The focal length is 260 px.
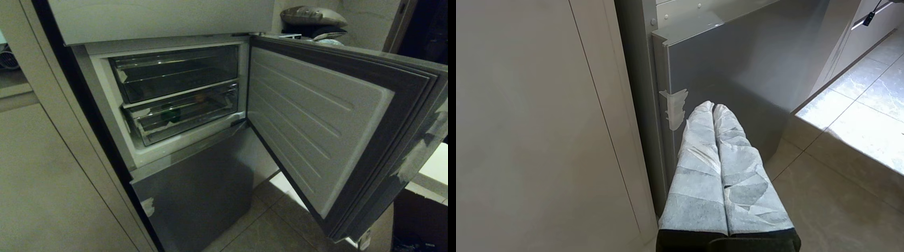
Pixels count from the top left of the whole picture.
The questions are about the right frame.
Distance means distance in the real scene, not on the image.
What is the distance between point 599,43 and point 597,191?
1.174 ft

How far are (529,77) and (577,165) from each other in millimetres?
213

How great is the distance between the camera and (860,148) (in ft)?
4.167

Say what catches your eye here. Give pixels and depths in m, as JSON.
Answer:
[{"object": "tiled floor", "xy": [853, 203], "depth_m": 1.061}]

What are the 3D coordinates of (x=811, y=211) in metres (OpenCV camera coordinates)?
(0.545, 0.353, 1.047)

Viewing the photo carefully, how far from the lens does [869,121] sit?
1.400m

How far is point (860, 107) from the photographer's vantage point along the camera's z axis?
1486 millimetres

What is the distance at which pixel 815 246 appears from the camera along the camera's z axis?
0.951 meters

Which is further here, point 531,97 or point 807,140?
point 807,140

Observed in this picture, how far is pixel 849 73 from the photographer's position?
5.673 feet

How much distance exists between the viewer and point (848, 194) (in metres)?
1.092

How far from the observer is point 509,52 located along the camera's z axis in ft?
1.110

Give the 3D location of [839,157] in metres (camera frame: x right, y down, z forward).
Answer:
(0.777, 0.156, 1.234)

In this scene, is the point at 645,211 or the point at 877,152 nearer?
the point at 645,211

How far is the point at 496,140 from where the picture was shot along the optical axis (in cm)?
39.1

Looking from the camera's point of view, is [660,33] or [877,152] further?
[877,152]

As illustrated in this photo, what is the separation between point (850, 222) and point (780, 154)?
39.6 centimetres

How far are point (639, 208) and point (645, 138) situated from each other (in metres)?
0.288
